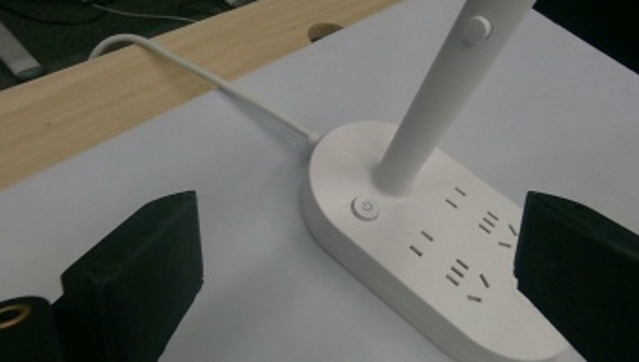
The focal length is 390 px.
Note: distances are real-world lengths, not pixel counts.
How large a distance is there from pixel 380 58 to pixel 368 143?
140mm

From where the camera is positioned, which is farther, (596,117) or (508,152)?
(596,117)

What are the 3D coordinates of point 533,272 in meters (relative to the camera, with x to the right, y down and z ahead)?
(0.049, 0.021, 0.088)

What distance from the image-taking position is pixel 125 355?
65mm

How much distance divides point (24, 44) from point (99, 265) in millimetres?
1488

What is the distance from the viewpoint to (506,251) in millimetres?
226

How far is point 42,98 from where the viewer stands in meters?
0.279

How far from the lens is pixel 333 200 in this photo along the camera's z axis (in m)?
0.221

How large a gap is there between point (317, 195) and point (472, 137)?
0.167m

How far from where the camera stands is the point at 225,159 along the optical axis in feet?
0.848

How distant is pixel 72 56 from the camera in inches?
47.69

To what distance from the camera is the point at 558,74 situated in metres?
0.403

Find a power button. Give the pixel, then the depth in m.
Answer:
(364, 209), 0.219 m

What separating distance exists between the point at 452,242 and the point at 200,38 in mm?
275

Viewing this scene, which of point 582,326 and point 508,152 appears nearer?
point 582,326

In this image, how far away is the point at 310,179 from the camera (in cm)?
22.7

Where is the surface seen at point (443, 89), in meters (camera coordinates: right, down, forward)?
(0.054, -0.040, 0.170)

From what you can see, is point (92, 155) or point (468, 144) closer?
point (92, 155)
